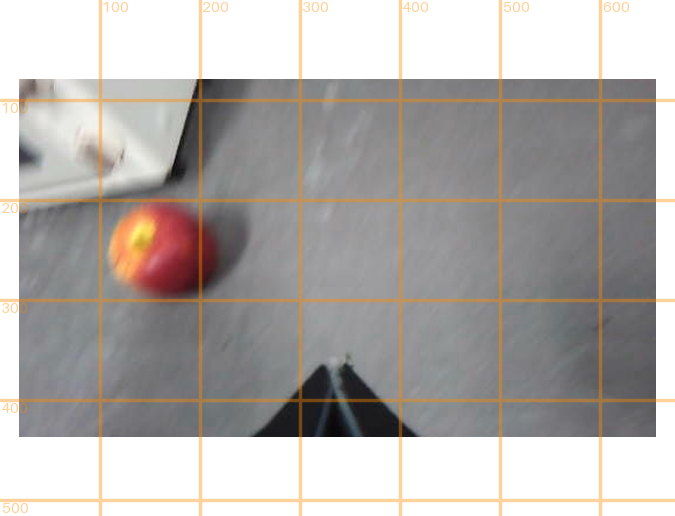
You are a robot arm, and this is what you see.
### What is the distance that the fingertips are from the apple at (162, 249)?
27.5 cm in a straight line.

